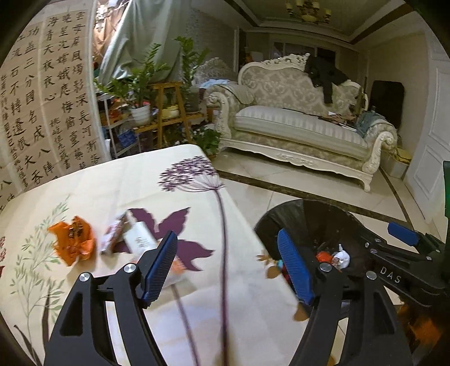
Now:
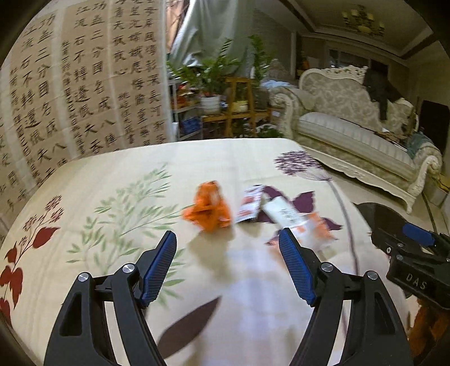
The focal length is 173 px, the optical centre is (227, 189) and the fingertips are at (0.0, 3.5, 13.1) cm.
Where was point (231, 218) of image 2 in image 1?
[95, 250]
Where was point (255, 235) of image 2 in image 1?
[112, 266]
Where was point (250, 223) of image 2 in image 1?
[107, 254]
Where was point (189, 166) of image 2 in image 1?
[85, 195]
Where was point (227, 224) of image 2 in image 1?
[87, 257]
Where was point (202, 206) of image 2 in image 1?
[63, 242]
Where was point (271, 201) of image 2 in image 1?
[131, 228]
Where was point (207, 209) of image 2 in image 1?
[67, 244]
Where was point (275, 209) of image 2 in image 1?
[132, 237]
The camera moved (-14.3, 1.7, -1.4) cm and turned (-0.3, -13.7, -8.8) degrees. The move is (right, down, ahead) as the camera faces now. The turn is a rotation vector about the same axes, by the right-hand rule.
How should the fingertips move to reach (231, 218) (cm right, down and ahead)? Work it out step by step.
Same point in image 1: (95, 250)
Lens distortion: too large to triangulate
Estimated depth: about 20.3 cm
Right of the camera = (x - centre x) * depth / focal length = (231 - 227) * 20.3 / 173 = 0.5 cm
Down from the camera = (y - centre y) * depth / focal length = (218 - 189) * 20.3 / 173 = 3.4 cm
From the fingertips = (right, down, depth) - fingertips = (0.5, 3.4, 20.3) - (0.0, 3.5, 13.1) = (0.5, -0.1, 7.2) cm
Between the fingers? no
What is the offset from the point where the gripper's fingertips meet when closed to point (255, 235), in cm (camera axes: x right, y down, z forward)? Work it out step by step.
Same point in image 1: (112, 266)
Lens distortion: too large to triangulate
Estimated depth: about 20.1 cm
Right of the camera: about 3.4 cm
Down from the camera: about 5.5 cm
From the fingertips = (right, down, depth) - fingertips = (3.4, 5.5, 20.1) - (0.0, 3.5, 13.1) = (3.4, 2.0, 7.0) cm
Between the fingers? no
